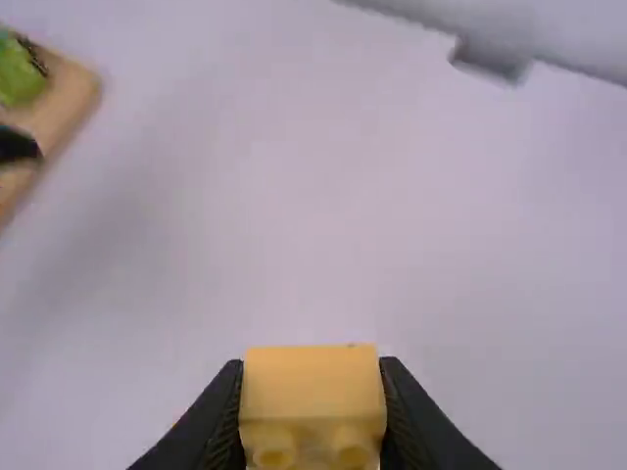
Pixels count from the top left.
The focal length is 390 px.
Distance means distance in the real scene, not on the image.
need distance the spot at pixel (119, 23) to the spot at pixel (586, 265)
Approx. 56.1 cm
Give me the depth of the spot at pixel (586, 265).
Approx. 26.5 cm
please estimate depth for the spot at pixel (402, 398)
Approx. 7.1 cm
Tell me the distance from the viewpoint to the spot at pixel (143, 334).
Approx. 33.4 cm
